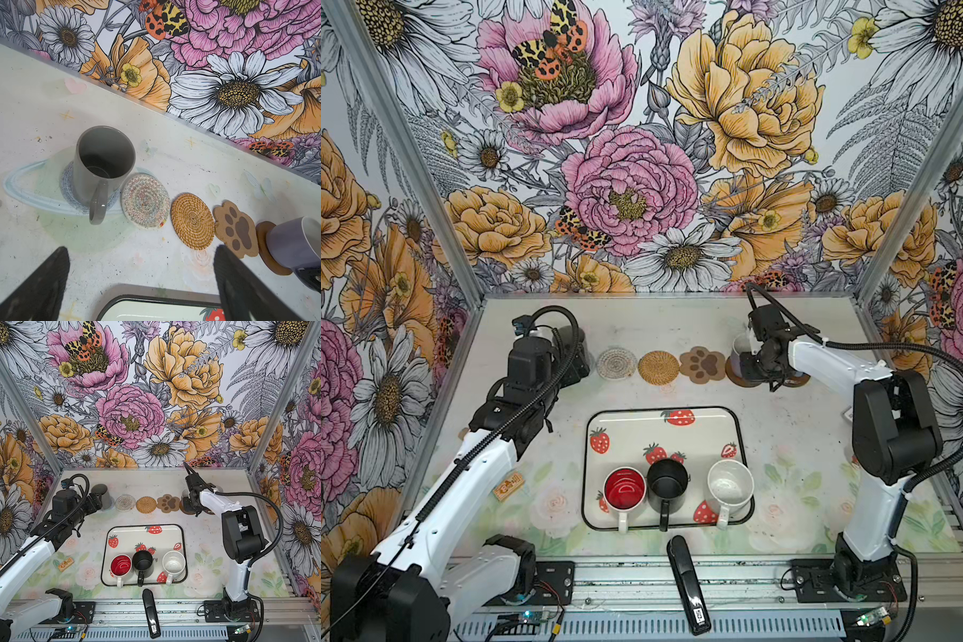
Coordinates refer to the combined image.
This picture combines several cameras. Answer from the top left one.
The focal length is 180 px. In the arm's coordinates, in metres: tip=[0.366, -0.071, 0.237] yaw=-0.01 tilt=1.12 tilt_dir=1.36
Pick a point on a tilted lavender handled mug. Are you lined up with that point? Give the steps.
Tilted lavender handled mug: pixel (293, 244)
Going straight down, the gripper lands at: (82, 281)
Error right in the picture ≈ 0.396 m
Error up in the picture ≈ 0.056 m
Picture right, in the arm's axes = (cos(yaw), sin(yaw)) = (cos(-0.01), sin(-0.01)) = (1.000, -0.010)
Picture up, in the arm's axes = (-sin(yaw), cos(yaw)) = (0.010, 1.000)
Move = error right × picture right + error up × picture up = 0.396 × (1.000, -0.010) + 0.056 × (0.010, 1.000) = (0.397, 0.052) m
Target = tip + move = (0.366, -0.071) + (0.397, 0.052) = (0.763, -0.019) m
Distance to move = √(0.397² + 0.052²) = 0.400 m
Lined up (within 0.02 m)? 0.400 ≥ 0.02, so no
